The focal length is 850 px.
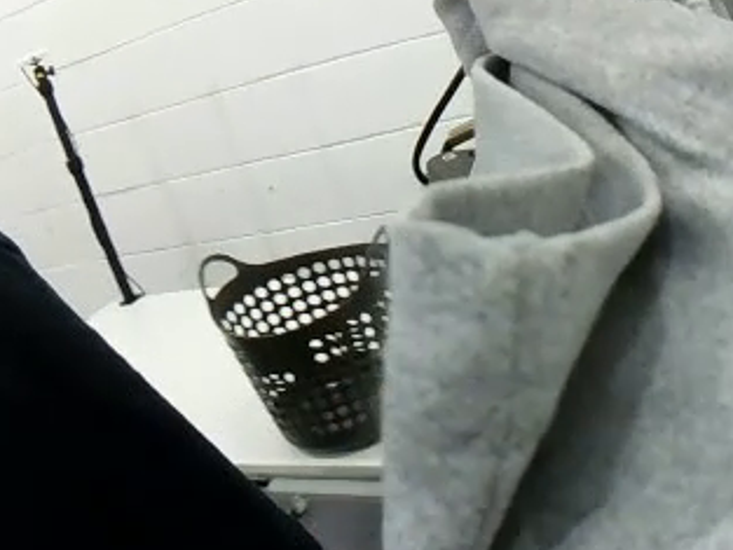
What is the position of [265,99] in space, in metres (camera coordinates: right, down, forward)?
(-0.246, -0.429, 2.030)

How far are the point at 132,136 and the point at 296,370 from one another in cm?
144.6

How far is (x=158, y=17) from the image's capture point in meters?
2.064

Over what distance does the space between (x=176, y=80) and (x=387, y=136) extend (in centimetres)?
59.4

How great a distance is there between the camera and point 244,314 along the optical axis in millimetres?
1121

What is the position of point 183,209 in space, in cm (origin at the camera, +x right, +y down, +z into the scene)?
(-49.9, -17.8, 227.2)

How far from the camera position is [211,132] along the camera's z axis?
213.8cm

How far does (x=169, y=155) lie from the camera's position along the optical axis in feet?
7.285

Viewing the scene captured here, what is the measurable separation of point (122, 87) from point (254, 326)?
130.6 cm

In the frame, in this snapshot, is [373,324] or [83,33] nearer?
[373,324]

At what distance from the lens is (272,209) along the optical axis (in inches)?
84.71

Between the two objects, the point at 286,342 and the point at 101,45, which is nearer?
the point at 286,342

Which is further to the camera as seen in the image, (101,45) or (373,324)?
(101,45)

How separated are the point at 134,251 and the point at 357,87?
0.896 m

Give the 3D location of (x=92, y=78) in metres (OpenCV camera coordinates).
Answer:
(-0.762, -0.544, 2.227)

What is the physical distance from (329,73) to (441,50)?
0.930 ft

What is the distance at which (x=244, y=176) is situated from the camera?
7.036 ft

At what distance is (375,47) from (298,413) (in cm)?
108.1

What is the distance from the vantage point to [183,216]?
2.282m

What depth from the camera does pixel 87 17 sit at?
7.063 ft

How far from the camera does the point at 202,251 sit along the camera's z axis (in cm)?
230.2
